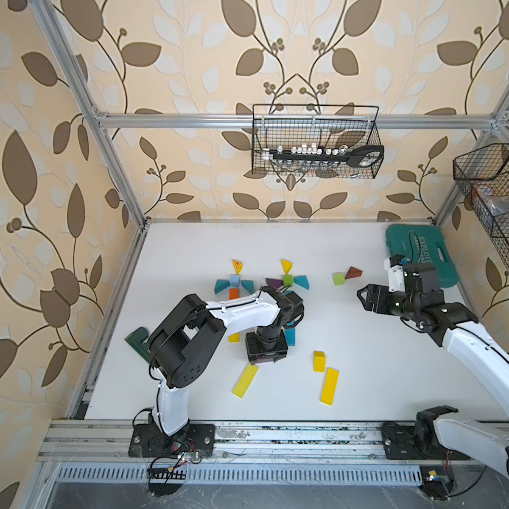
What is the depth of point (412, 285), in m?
0.646
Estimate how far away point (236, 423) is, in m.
0.783
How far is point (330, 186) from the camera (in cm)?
114.0
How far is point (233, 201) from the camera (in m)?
1.196
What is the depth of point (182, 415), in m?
0.629
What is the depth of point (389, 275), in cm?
75.6
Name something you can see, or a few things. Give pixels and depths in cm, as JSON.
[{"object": "teal triangular prism block", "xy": [219, 285], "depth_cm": 100.7}, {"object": "brown wooden block", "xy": [353, 272], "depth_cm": 104.9}, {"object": "aluminium front rail", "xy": [355, 437], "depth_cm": 76.4}, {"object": "yellow-green rectangular block", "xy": [240, 388], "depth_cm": 83.3}, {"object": "green plastic tool case", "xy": [418, 243], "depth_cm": 109.2}, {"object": "yellow rectangular block", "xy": [329, 384], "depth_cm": 84.8}]
